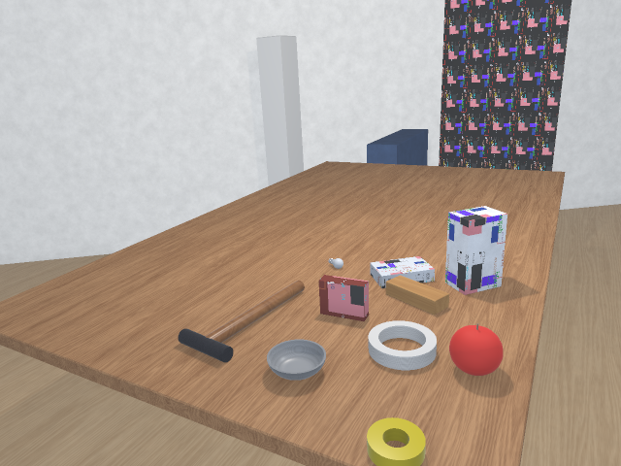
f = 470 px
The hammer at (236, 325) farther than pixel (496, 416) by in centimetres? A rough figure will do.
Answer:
21
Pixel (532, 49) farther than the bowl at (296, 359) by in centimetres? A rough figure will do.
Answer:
117
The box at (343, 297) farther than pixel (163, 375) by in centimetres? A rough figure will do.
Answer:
13
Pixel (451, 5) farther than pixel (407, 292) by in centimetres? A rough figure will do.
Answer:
109
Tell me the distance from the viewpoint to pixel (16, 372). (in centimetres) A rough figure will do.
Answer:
185
